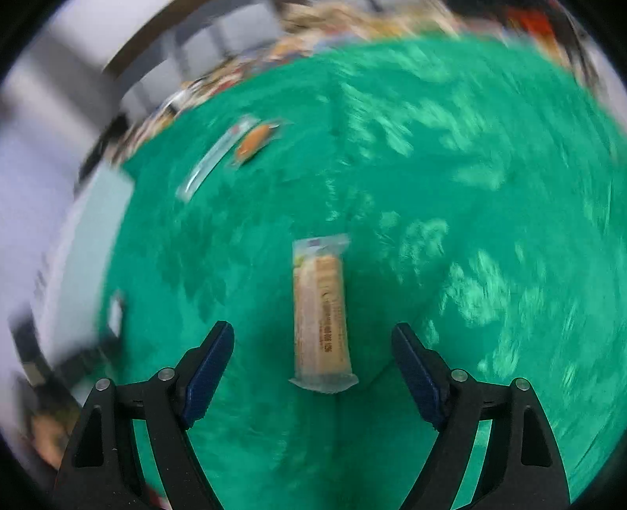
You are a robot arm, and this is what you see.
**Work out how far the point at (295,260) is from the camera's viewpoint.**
6.8 in

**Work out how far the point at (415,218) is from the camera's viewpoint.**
6.3 in

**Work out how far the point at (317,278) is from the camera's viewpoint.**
6.3 in

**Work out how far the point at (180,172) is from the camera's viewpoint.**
12.9 in

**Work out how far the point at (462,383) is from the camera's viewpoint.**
2.5 in

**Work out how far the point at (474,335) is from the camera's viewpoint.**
4.6 in

